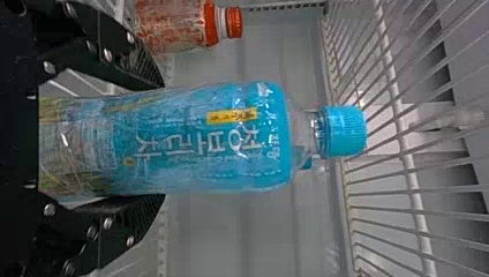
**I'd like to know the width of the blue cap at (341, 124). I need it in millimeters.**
26 mm

